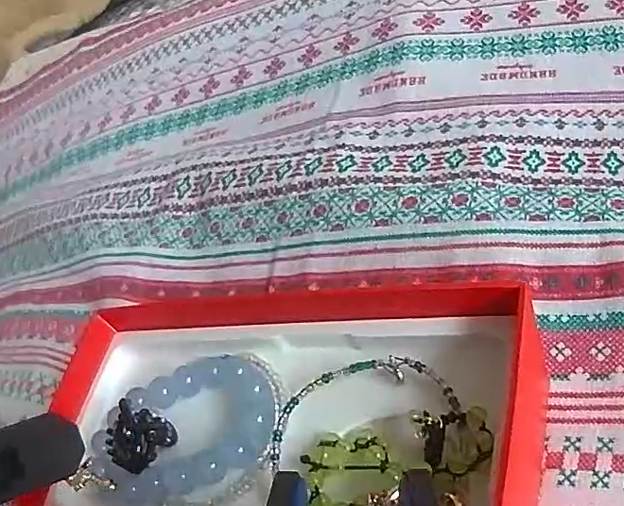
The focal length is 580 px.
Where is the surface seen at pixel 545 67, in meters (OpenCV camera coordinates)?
(0.118, -0.101, 0.278)

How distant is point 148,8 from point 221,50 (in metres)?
0.318

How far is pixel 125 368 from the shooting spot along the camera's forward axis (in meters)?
0.229

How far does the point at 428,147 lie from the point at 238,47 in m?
0.205

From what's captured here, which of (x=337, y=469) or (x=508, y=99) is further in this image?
(x=508, y=99)

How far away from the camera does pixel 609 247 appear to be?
0.197 meters

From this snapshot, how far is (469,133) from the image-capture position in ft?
0.881

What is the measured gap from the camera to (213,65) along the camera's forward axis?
422mm

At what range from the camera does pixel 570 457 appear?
16.4 centimetres

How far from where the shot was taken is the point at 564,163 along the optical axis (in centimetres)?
23.8

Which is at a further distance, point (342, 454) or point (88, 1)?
point (88, 1)

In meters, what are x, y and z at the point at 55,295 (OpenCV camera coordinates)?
(-0.165, 0.022, 0.349)

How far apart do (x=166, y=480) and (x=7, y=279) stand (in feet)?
0.977

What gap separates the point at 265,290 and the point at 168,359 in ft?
0.206

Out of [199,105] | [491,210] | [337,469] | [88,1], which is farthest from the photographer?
[88,1]

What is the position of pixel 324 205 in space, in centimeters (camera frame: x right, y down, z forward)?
(0.6, -2.2, 26.9)

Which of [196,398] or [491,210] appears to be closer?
[196,398]

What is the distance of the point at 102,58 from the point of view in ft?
1.677

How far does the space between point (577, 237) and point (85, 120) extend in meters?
0.430

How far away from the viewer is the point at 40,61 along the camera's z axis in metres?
0.595

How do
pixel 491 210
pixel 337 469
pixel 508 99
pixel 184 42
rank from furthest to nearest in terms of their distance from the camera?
pixel 184 42 → pixel 508 99 → pixel 491 210 → pixel 337 469

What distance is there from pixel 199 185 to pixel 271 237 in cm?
7.4

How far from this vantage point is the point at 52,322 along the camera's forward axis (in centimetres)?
32.4
